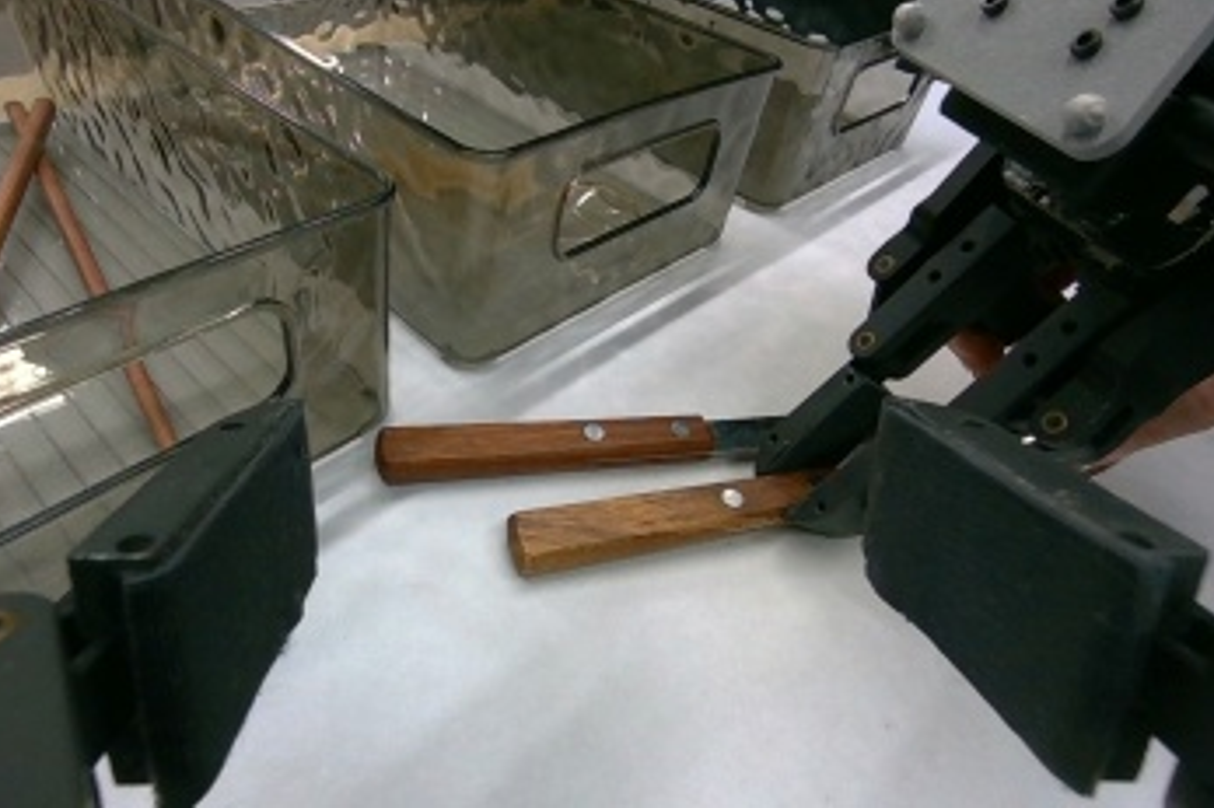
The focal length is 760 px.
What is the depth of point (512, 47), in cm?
37.9
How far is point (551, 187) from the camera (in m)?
0.222
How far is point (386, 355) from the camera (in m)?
0.212
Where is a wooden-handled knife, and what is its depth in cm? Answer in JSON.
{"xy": [474, 449], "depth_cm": 21.1}
